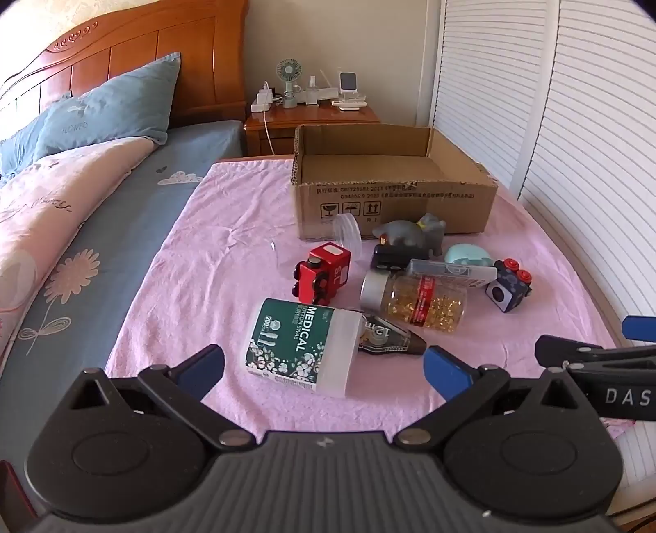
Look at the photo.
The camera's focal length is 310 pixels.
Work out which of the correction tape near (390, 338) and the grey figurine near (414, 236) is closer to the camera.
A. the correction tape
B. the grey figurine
A. the correction tape
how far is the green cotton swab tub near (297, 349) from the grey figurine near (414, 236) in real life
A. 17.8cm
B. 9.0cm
A. 17.8cm
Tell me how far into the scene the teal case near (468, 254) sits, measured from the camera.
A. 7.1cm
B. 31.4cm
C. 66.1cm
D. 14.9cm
B. 31.4cm
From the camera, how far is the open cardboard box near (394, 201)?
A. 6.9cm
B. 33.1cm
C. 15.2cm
B. 33.1cm
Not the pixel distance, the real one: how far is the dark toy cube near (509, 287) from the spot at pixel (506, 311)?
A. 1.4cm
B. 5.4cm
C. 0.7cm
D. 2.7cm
D. 2.7cm
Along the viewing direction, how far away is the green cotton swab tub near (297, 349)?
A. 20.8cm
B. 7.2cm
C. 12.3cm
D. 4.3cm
A. 20.8cm
